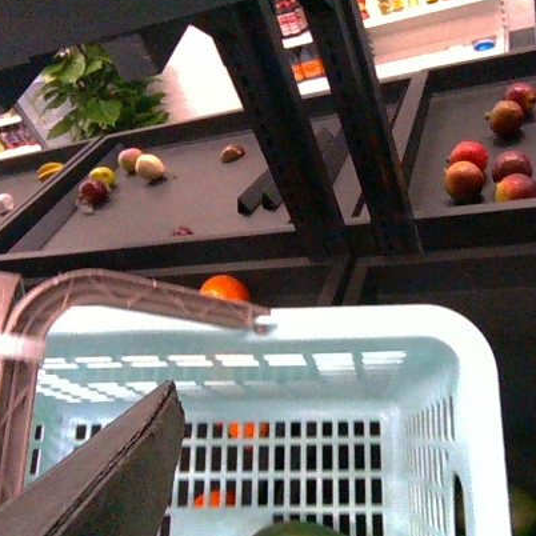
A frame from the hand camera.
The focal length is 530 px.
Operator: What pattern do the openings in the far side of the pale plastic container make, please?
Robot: A grid of rectangular holes
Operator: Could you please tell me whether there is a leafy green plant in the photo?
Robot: Yes, there is a leafy green plant in the upper left.
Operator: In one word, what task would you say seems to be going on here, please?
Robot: Picking
Operator: In the left-right direction, how far is the basket at (319, 328) from the fingers?
Robot: From here, 2.2 centimeters left.
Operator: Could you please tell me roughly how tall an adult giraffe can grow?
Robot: An adult giraffe can grow to about 5.5 metres tall.
Operator: the depth at the basket at (319, 328)?
Robot: The depth is 28.8 centimeters.
